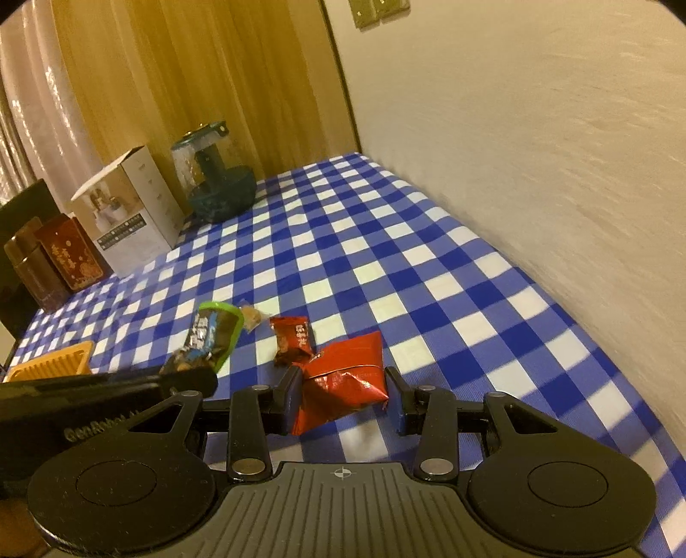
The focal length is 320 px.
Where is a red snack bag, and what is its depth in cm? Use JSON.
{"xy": [344, 378], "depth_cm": 13.1}
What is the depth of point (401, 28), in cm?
26.4
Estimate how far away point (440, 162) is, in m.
0.340
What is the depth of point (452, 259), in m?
0.298
